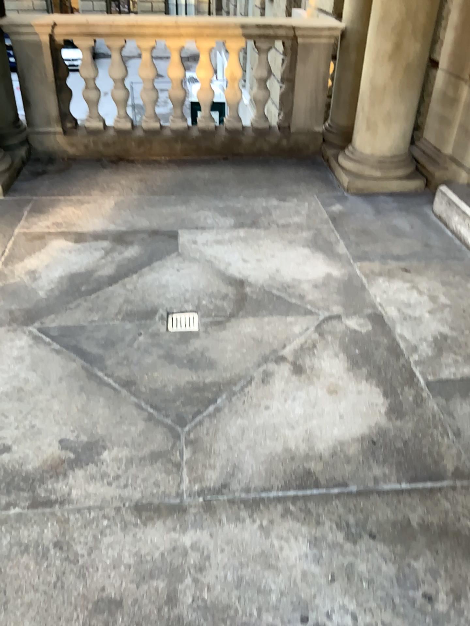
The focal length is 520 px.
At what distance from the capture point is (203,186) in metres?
3.88

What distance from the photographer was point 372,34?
3.40 m

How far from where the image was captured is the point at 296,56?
4059mm

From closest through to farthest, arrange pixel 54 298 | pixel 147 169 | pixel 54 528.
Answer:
pixel 54 528 → pixel 54 298 → pixel 147 169

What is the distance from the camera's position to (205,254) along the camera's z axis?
3018mm

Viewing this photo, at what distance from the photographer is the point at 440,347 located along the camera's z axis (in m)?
2.35

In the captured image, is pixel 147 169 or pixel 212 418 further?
pixel 147 169

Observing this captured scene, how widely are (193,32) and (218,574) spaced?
3.73 metres

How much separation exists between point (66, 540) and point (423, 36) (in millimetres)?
3511

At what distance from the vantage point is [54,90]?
3996 millimetres

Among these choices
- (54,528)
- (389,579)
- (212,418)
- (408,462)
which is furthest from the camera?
(212,418)

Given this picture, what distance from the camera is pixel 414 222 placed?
11.4 ft

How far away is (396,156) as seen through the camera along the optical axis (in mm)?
3787

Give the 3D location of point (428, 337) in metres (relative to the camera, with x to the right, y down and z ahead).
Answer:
(0.90, 0.14, 2.40)

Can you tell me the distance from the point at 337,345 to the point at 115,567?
132cm

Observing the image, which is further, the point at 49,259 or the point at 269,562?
the point at 49,259

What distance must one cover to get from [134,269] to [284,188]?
1.53m

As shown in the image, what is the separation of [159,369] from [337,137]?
2887 mm

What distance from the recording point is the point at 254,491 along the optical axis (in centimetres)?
171

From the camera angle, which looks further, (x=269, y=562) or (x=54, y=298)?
(x=54, y=298)

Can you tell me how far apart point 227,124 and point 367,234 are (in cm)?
172

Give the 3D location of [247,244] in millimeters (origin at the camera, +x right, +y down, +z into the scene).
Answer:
(79, -371, 3127)

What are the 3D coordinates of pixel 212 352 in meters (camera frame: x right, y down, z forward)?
(-0.09, 0.20, 2.30)
